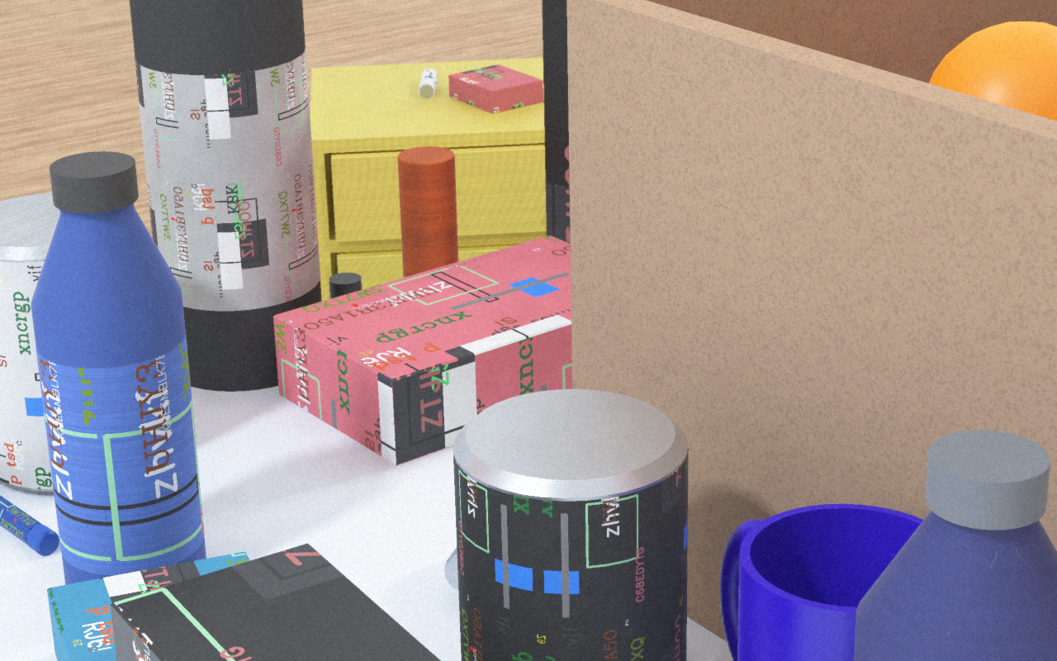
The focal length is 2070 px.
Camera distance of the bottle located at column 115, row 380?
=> 737 millimeters
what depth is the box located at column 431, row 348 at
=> 893 millimeters
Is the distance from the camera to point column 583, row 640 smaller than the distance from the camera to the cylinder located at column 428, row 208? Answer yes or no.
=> yes
